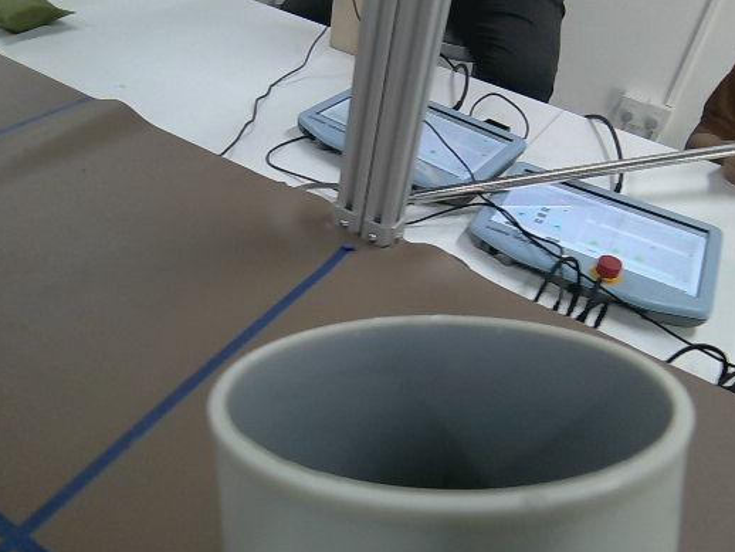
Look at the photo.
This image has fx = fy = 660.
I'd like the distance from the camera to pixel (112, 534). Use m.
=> Approx. 0.384 metres.
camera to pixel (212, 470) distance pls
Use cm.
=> Approx. 42.5 centimetres.
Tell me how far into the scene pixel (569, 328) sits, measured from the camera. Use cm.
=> Approx. 57.8 centimetres.
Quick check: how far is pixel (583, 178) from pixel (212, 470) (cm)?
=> Approx. 68.4 centimetres.
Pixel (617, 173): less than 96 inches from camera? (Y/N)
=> Y.
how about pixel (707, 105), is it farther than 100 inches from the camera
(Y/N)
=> N.
